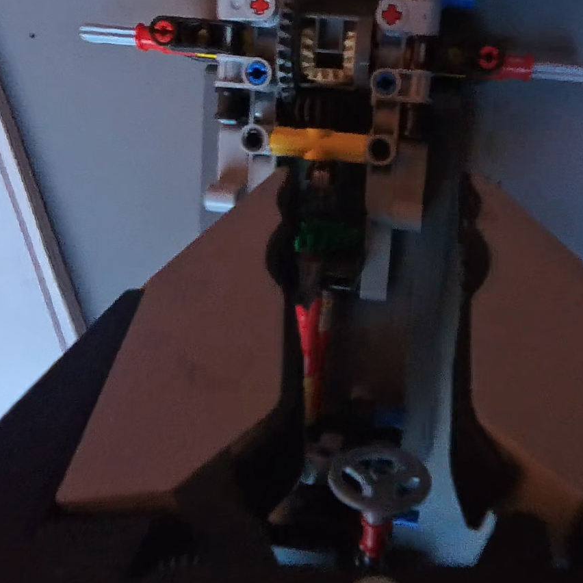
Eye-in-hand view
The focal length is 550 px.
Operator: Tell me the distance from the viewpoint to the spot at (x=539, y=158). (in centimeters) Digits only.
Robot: 14.3
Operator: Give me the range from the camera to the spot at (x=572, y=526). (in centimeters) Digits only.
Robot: 6.2
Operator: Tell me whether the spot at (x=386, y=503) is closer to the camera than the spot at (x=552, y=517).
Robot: No
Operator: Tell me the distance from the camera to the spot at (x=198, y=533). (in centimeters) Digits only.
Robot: 6.9
